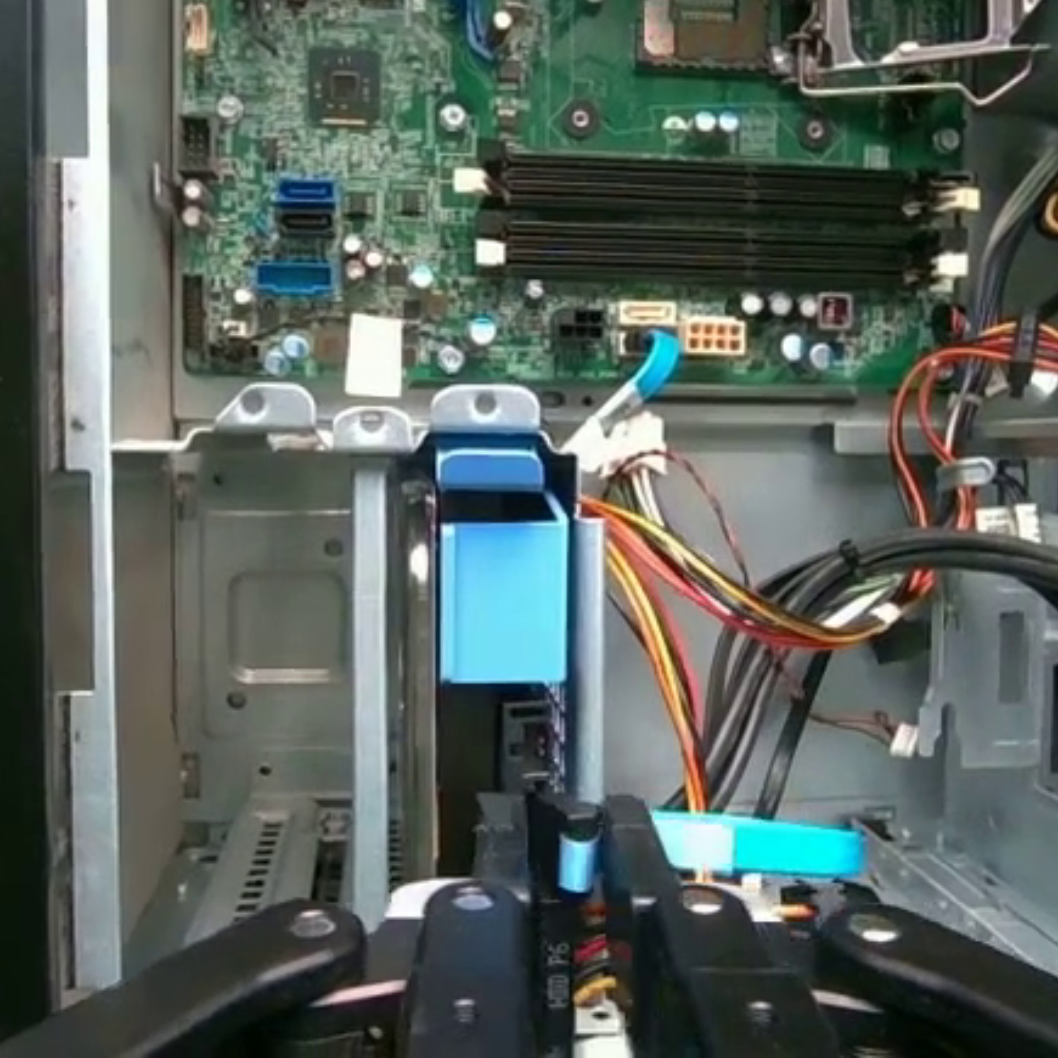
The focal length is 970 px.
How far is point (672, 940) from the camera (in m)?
0.100
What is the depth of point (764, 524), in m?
0.325
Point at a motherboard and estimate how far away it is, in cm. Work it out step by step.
Location: (502, 139)
Edges: (178, 142), (961, 142)
Size in pixels = 961 - 178 = 783 px
Actual size ≈ 24.7 cm
Distance = focal length · actual size / size in pixels = 970 · 24.7 / 783 = 30.6 cm
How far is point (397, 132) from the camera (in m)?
0.295
